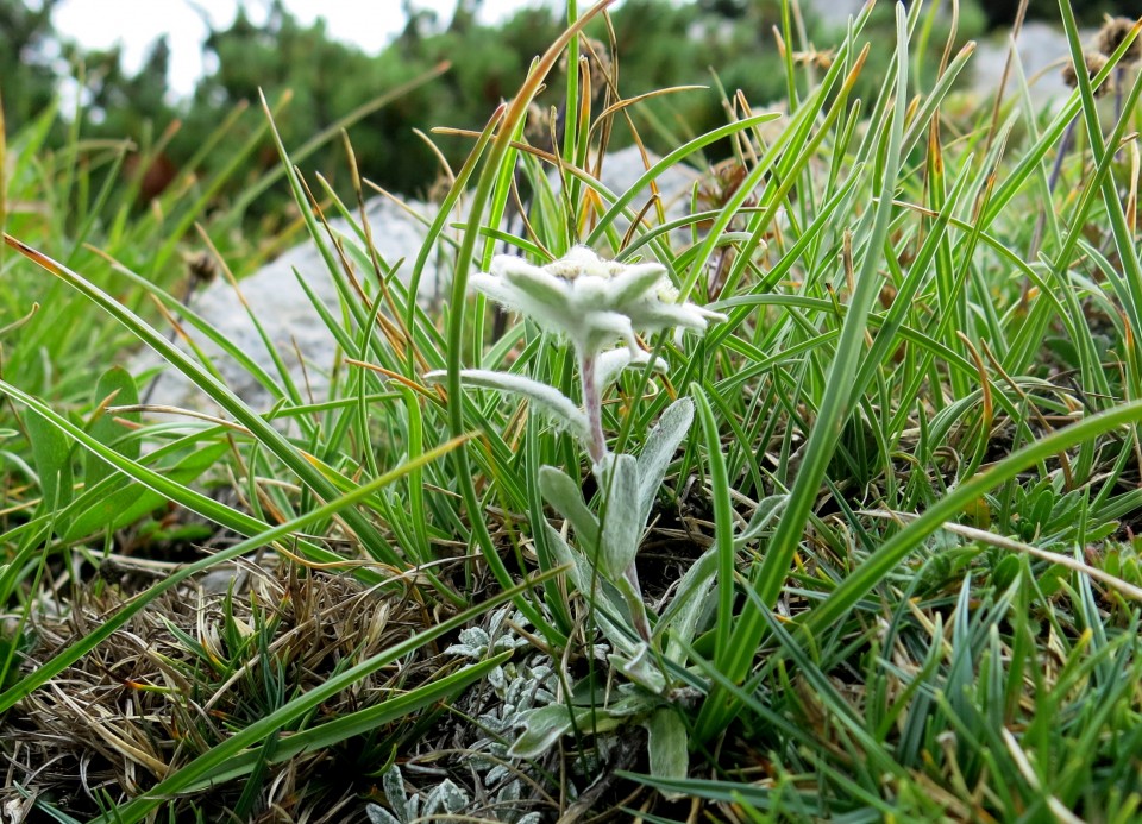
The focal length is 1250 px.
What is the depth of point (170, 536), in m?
0.327
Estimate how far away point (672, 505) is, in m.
0.247
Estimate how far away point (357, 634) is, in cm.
23.3
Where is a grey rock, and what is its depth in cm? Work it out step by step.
Position in the image: (313, 271)
Opposite edges: (137, 371), (684, 167)
Size in the image = √((684 - 137)² + (371 - 167)²) = 584 px
Real size ≈ 22.3 cm
Distance from the camera = focal length · real size / size in the image = 1250 · 22.3 / 584 = 47.7 cm
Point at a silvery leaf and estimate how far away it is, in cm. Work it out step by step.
Position in the image: (527, 391)
Opposite edges: (428, 372), (585, 417)
Size in the image = √((585 - 428)² + (417 - 372)²) = 163 px
Real size ≈ 2.6 cm
Distance from the camera = focal length · real size / size in the image = 1250 · 2.6 / 163 = 19.9 cm
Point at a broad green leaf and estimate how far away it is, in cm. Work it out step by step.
Position in the image: (356, 722)
Opposite edges: (192, 788), (510, 655)
Size in the image = √((510 - 192)² + (788 - 655)²) = 345 px
Real size ≈ 5.8 cm
Distance from the camera = focal length · real size / size in the image = 1250 · 5.8 / 345 = 21.0 cm
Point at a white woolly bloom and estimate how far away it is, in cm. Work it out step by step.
Position in the image: (590, 299)
Opposite edges: (474, 280), (723, 318)
Size in the image = √((723 - 474)² + (318 - 280)²) = 252 px
Real size ≈ 3.9 cm
Distance from the camera = focal length · real size / size in the image = 1250 · 3.9 / 252 = 19.3 cm
